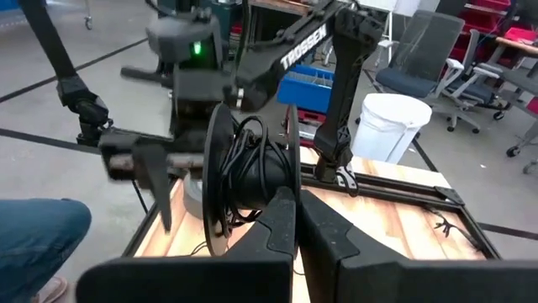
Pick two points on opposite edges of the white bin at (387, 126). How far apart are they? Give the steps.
Actual span: about 37.6 cm
Edges: (360, 120), (415, 135)
Span in pixels = sqrt((415 - 360)^2 + (135 - 120)^2) = 57 px
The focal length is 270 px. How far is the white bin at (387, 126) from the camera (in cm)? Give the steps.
Distance = focal length * actual span / span in pixels = 270 * 37.6 / 57 = 178.1 cm
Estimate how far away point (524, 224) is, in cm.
199.2
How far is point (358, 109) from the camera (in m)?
3.05
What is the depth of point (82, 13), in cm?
446.5
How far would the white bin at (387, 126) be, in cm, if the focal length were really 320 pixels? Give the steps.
Distance = focal length * actual span / span in pixels = 320 * 37.6 / 57 = 211.1 cm
